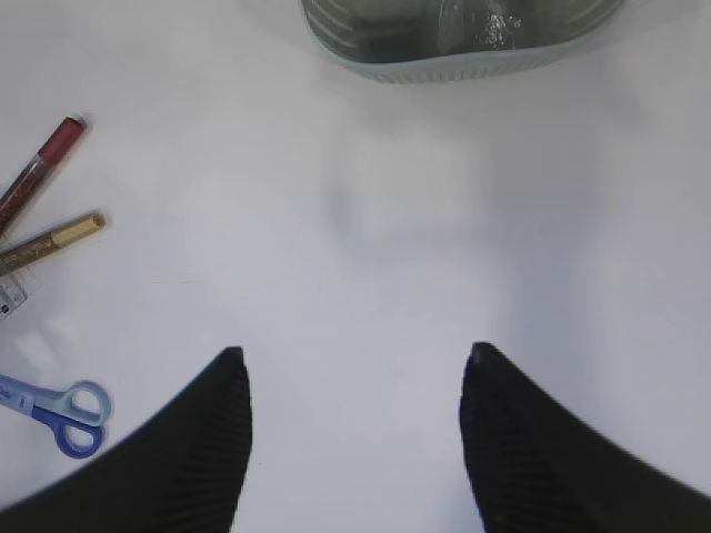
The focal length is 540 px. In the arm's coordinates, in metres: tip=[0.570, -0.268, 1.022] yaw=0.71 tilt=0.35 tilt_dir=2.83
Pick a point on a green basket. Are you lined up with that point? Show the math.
Green basket: pixel (467, 44)
Spot straight below the gripper: (414, 241)
Offset right in the image: about 0.029 m
Offset up in the image: about 0.117 m
Image right, in the arm's axes = (cos(yaw), sin(yaw)) = (cos(0.71), sin(0.71)) = (0.758, 0.652)
Image up, in the arm's axes = (-sin(yaw), cos(yaw)) = (-0.652, 0.758)
Move = offset right * image right + offset up * image up = 0.029 * (0.758, 0.652) + 0.117 * (-0.652, 0.758) = (-0.054, 0.108) m
Target = tip + move = (0.570, -0.268) + (-0.054, 0.108) = (0.516, -0.160) m
Distance to move = sqrt((-0.054)^2 + 0.108^2) = 0.121 m
Lined up (within 0.02 m)? 0.121 >= 0.02, so no
